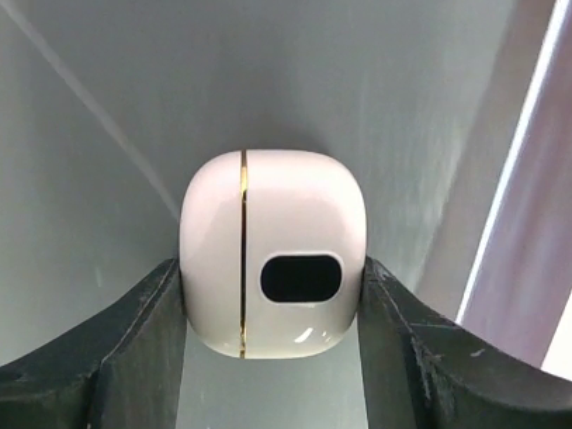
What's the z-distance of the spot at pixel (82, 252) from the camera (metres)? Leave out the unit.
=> 0.146
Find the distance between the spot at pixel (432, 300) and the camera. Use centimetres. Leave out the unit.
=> 16.1
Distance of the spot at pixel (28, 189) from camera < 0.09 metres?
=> No.
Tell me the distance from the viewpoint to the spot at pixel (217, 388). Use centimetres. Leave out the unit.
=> 16.7
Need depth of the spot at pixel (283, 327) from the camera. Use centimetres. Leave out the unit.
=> 13.3
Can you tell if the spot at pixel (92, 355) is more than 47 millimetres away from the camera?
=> Yes.
